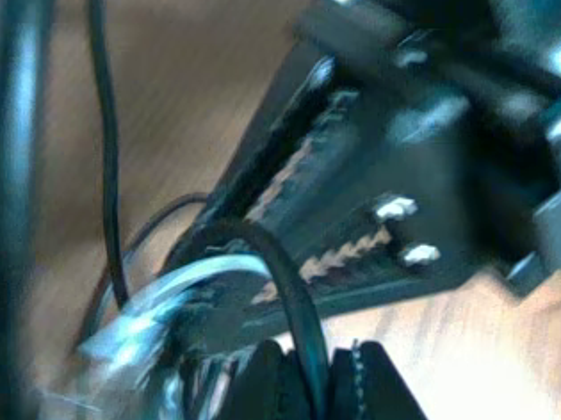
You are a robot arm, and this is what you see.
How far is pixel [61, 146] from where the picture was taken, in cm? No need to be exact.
26 cm
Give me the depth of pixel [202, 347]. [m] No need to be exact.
0.16 m
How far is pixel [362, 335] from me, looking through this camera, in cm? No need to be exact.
29 cm
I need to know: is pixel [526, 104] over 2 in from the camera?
yes
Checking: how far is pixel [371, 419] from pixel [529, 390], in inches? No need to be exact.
11 in
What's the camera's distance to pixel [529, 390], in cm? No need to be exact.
31 cm
